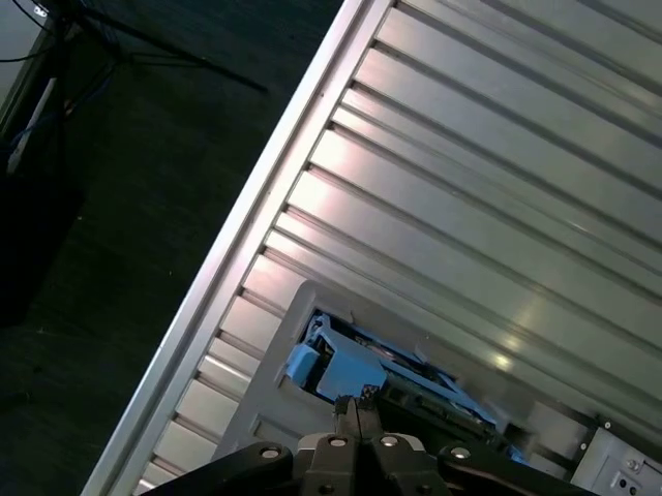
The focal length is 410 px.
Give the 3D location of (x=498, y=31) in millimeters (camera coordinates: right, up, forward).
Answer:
(142, 188, 344)

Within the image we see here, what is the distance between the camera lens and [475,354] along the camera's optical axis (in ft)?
1.125

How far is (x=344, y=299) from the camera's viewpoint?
34.2 cm

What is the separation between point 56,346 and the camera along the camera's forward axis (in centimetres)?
115.1

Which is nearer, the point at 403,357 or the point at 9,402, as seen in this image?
the point at 403,357

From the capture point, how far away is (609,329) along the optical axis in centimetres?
34.4

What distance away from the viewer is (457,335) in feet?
1.127

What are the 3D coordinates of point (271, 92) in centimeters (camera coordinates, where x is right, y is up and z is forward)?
(-17.0, 45.8, 116.5)

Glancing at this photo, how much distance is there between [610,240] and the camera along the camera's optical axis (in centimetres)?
34.4

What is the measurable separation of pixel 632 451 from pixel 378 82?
1.161 feet

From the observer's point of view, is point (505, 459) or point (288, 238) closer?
point (505, 459)

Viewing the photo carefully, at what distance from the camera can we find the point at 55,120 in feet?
3.456

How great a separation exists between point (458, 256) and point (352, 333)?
119mm

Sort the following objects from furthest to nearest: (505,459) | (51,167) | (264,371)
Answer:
(51,167) → (264,371) → (505,459)

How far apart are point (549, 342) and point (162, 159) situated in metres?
1.106

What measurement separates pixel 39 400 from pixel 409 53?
1.343 metres

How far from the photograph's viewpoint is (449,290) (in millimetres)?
344
